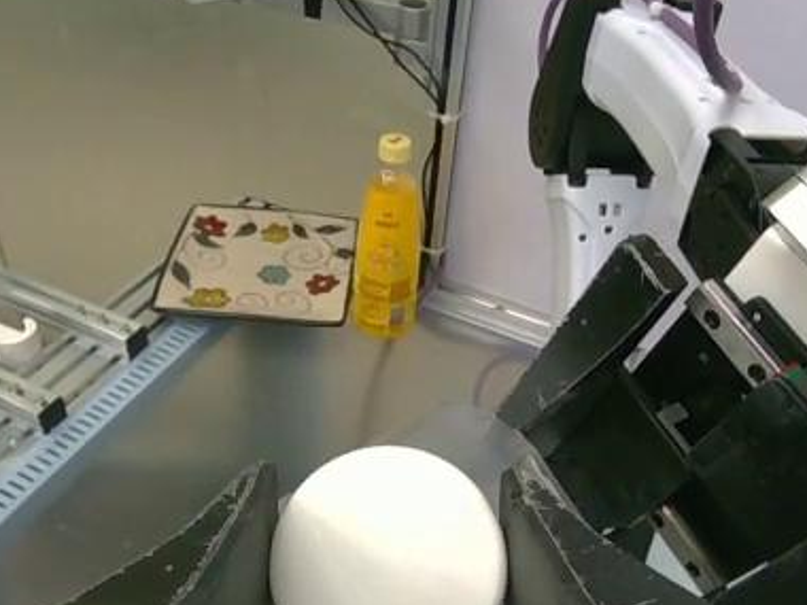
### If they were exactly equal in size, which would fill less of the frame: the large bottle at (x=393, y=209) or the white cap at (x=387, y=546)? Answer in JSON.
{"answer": "the large bottle"}

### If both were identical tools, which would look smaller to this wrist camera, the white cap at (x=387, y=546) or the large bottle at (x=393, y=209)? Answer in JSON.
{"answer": "the large bottle"}

